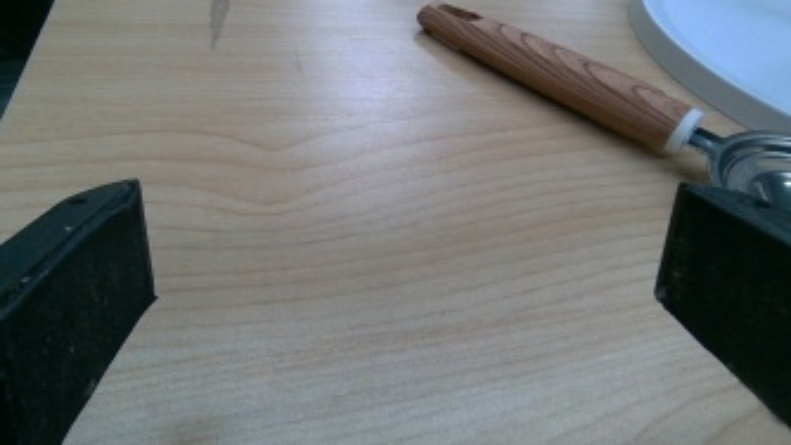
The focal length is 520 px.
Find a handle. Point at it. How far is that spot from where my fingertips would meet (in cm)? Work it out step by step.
Where the fingertips would meet: pixel (394, 223), depth ≈ 11.4 cm
Handle: pixel (628, 105), depth ≈ 18.4 cm
Ahead = object depth - fingertip depth = 18.4 - 11.4 = 7.0 cm
Right of the fingertips ≈ 9.1 cm
Down from the fingertips ≈ -3.8 cm
Distance = sqrt(ahead^2 + right^2 + down^2) = sqrt(7.0^2 + 9.1^2 + (-3.8)^2) = 12.1 cm
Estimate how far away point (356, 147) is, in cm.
18.0
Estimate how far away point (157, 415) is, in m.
0.113
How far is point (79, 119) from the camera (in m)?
0.179
